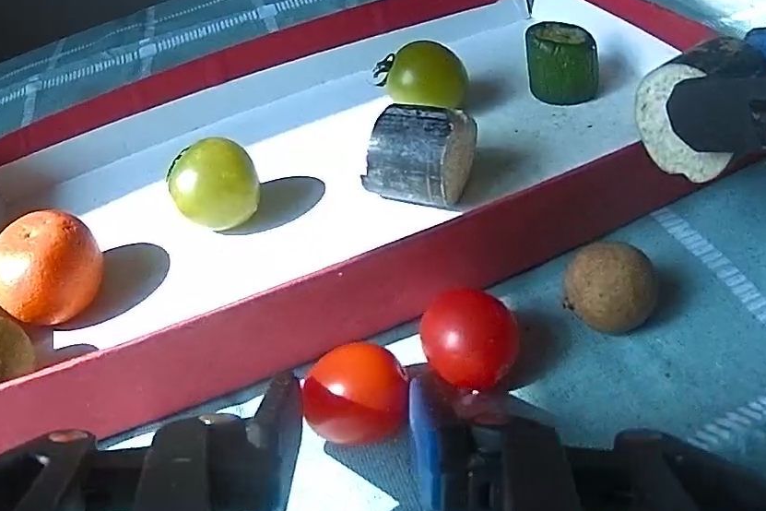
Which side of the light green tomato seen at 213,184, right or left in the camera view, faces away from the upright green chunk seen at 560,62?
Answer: left
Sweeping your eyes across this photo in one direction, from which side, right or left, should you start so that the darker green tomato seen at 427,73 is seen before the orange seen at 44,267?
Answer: right
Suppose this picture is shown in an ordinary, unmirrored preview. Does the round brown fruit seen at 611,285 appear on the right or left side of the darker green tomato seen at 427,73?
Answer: right
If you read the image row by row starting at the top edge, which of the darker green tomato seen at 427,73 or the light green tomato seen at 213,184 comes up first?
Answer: the darker green tomato
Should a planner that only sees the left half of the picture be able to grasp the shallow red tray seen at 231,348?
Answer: yes
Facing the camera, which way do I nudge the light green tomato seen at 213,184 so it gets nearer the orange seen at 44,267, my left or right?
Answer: right
